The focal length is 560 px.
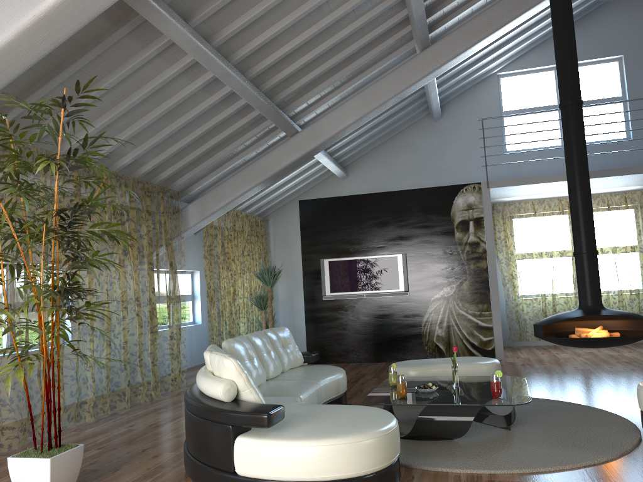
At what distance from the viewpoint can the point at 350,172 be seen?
34.5ft

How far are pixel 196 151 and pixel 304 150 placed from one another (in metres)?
1.38

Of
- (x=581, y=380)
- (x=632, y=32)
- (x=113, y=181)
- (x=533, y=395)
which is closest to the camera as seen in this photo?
(x=533, y=395)

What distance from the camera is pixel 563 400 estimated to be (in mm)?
5145

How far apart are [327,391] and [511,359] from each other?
4.10 meters

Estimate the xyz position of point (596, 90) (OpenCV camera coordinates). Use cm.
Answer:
(475, -260, 963)

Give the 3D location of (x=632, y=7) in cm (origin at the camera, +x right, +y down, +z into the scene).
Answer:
(529, -396, 946)

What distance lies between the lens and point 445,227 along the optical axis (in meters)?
8.34

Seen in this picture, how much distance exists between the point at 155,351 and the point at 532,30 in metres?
10.6

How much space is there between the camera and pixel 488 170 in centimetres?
986

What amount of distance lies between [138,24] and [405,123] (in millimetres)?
6561

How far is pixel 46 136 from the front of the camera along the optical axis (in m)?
5.18

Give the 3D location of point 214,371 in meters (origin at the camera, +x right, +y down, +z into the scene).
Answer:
(-0.68, 0.84, 3.55)

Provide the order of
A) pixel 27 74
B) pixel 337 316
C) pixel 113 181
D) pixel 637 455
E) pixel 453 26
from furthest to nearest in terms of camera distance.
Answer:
pixel 113 181 → pixel 337 316 → pixel 453 26 → pixel 27 74 → pixel 637 455

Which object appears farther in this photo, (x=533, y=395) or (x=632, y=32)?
(x=632, y=32)

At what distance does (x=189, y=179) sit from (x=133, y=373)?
439 centimetres

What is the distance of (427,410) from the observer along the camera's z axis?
13.1 feet

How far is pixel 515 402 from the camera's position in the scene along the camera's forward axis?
3.79 meters

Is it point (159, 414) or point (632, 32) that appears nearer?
point (159, 414)

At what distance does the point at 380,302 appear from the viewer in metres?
8.51

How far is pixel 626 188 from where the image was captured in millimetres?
8983

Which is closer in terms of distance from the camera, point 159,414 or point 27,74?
point 27,74

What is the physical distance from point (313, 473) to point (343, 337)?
5781mm
